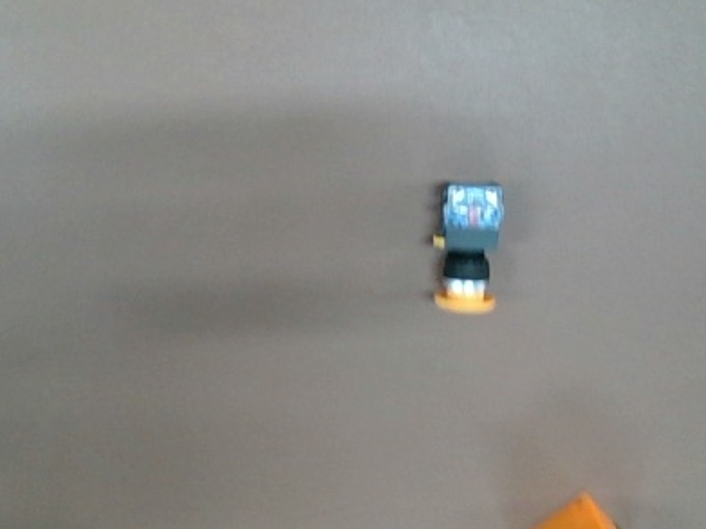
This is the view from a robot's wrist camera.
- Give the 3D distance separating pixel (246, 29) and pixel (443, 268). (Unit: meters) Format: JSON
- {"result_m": 0.191}
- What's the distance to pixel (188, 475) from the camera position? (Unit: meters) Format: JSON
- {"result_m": 0.503}
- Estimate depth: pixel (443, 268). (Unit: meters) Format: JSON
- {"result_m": 0.461}
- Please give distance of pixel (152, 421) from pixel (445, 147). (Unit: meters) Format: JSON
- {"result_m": 0.278}
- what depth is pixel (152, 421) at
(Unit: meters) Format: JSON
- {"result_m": 0.494}
